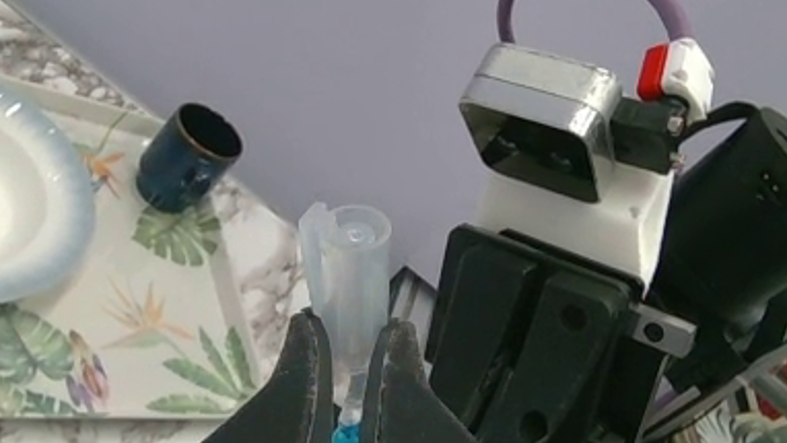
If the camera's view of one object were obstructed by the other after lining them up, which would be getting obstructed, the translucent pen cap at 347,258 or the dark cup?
the dark cup
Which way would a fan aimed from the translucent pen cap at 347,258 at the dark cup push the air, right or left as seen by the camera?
left
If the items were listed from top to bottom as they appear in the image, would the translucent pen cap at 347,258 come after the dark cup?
yes
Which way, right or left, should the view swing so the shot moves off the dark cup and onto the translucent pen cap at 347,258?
right
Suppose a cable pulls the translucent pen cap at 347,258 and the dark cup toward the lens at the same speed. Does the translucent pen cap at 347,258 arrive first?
yes
